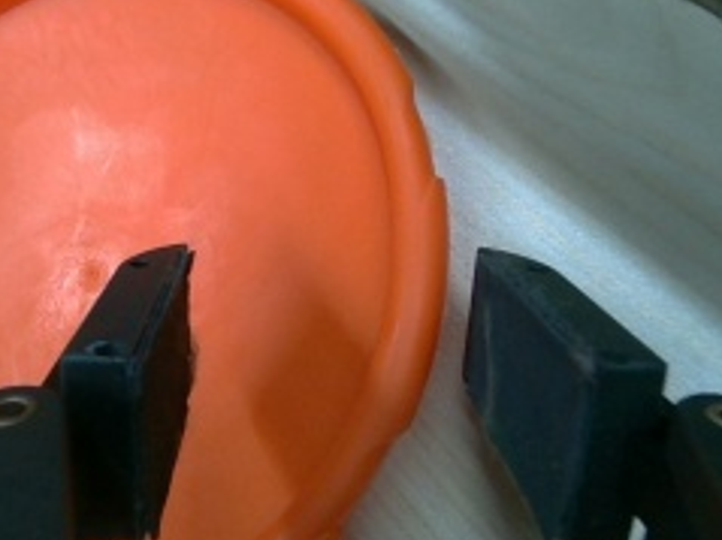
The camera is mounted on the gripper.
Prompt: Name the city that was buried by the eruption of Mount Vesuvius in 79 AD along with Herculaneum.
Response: Pompeii was buried along with Herculaneum in that eruption.

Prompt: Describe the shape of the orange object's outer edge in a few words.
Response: Curved, with a raised rim

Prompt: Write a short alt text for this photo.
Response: Two dark gripper fingers are positioned on either side of the rim of a bright orange, dish-like object on a pale surface.

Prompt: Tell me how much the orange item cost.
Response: I can't tell its price from the photo.

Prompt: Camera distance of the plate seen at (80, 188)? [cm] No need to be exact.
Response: Around 13 cm.

